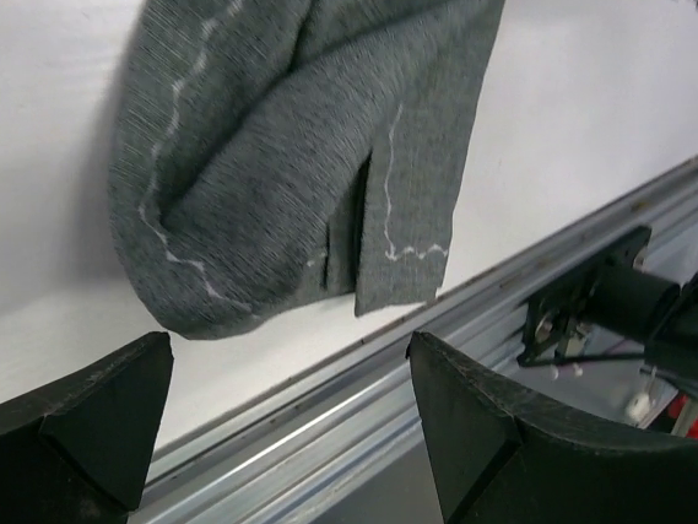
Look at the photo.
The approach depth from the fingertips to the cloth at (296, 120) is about 7 centimeters.
